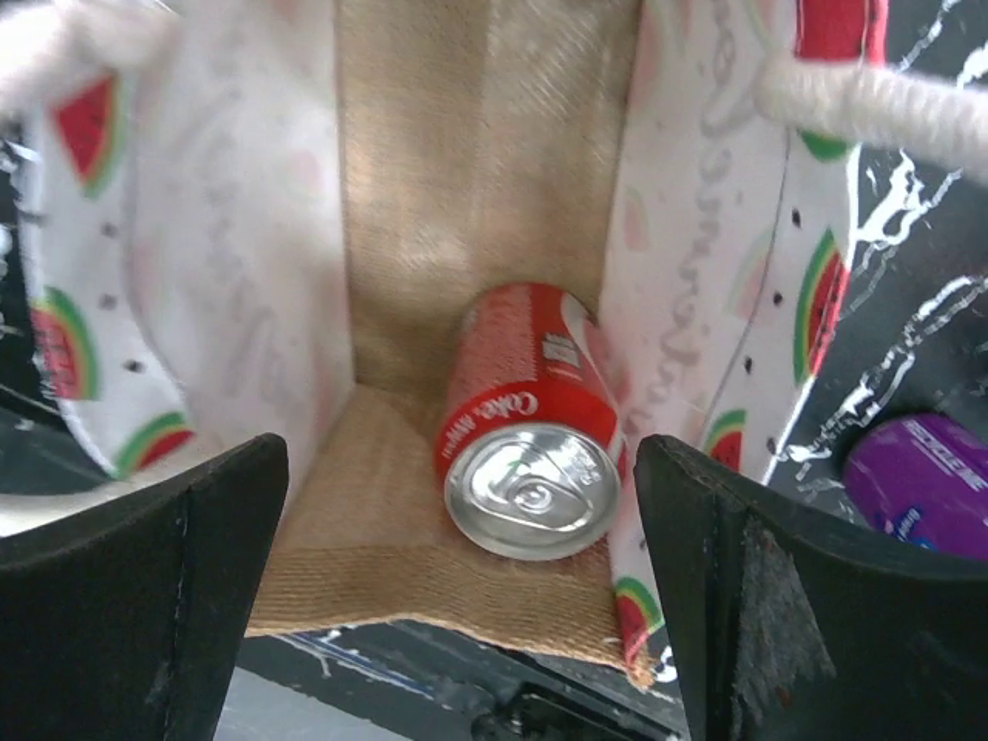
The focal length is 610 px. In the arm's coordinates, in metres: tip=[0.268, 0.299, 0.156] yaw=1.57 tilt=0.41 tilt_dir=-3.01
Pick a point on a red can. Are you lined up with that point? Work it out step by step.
Red can: pixel (533, 425)
Spot straight below the gripper: (487, 271)
Offset right in the picture ~ 0.019 m
Offset up in the picture ~ -0.012 m
Picture right, in the arm's axes = (cos(yaw), sin(yaw)) = (cos(1.57), sin(1.57)) = (0.001, 1.000)
Picture up, in the arm's axes = (-sin(yaw), cos(yaw)) = (-1.000, 0.001)
Move = offset right * picture right + offset up * picture up = 0.019 * (0.001, 1.000) + (-0.012) * (-1.000, 0.001) = (0.012, 0.019) m
Target = tip + move = (0.268, 0.299) + (0.012, 0.019) = (0.280, 0.318) m
Length of the move = sqrt(0.012**2 + 0.019**2) = 0.022 m
Lined up (within 0.02 m)? 0.022 >= 0.02, so no
